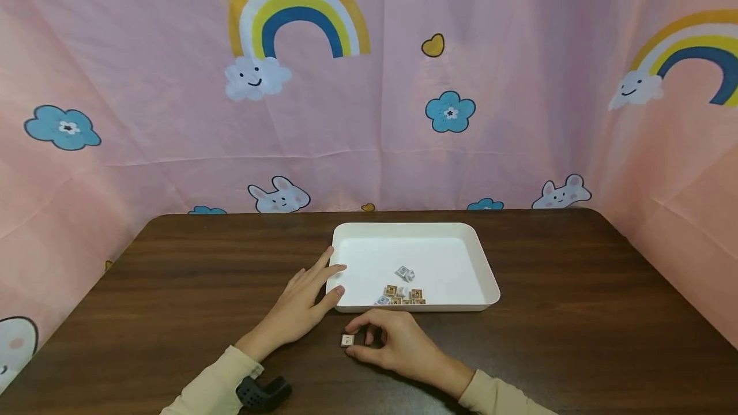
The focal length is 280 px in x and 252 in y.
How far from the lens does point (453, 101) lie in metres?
0.461

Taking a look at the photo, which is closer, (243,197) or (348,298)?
(348,298)

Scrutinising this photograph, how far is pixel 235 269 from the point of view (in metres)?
0.489

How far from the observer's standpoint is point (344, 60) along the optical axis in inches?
15.77

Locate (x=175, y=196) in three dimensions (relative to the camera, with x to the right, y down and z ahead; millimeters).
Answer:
(-427, -23, 580)

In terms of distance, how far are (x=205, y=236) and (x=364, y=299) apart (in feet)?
1.173

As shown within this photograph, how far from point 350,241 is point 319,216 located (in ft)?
0.442

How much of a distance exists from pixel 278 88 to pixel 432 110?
250mm

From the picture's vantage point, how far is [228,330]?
419mm

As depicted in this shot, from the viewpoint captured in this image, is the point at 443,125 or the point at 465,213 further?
the point at 465,213

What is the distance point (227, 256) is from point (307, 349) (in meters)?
0.248

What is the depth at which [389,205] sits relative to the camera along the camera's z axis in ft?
2.029

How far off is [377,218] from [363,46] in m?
0.366

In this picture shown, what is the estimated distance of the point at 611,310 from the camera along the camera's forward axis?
1.484 ft

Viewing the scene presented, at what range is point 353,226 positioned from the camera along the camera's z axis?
0.540m

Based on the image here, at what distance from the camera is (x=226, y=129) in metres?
0.466

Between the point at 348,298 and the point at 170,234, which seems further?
the point at 170,234

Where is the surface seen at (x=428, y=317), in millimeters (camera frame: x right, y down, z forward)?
(75, 191, 431)

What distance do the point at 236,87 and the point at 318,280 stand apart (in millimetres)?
347

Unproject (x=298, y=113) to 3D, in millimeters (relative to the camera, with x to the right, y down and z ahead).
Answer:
(-132, -167, 448)

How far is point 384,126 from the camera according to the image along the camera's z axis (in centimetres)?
48.1
